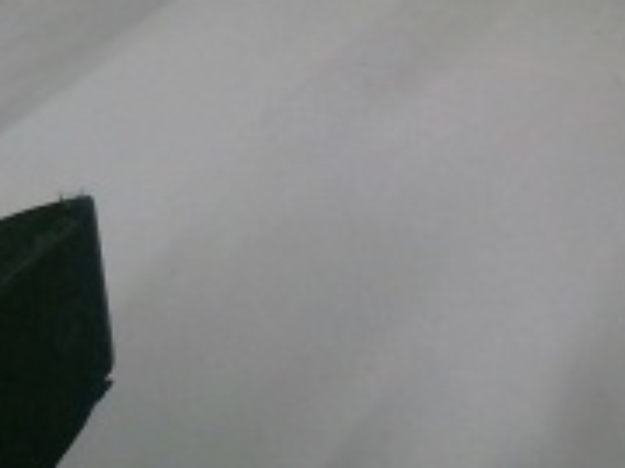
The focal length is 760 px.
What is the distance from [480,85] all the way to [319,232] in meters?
0.065

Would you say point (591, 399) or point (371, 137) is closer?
point (591, 399)

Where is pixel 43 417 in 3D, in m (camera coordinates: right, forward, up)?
(-0.025, 0.076, -0.017)

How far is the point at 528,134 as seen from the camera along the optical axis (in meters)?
0.188

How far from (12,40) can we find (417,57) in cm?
10.9

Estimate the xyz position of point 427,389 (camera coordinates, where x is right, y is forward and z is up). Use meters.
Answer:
(0.023, 0.149, -0.030)

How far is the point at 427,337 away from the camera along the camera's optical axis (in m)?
0.156

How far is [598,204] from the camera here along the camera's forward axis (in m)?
0.175

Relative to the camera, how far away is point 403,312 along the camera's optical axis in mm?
159

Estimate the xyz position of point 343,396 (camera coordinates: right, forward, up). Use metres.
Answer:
(0.007, 0.149, -0.031)

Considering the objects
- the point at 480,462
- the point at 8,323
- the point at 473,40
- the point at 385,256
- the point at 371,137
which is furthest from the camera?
the point at 473,40

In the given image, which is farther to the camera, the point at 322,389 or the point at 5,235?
the point at 322,389

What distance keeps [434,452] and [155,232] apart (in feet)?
0.250

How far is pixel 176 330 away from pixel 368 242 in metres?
0.044

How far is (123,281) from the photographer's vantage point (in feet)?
0.541

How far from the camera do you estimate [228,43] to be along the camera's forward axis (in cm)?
20.8

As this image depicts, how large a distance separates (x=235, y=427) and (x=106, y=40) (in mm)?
116

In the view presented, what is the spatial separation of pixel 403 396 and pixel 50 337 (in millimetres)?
87

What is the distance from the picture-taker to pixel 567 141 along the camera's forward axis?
7.33 inches

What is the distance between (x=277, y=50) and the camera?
20.6cm

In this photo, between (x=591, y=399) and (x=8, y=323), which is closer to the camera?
(x=8, y=323)

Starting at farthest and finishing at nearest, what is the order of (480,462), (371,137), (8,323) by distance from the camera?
(371,137), (480,462), (8,323)

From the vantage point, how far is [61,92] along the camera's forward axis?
7.79 inches
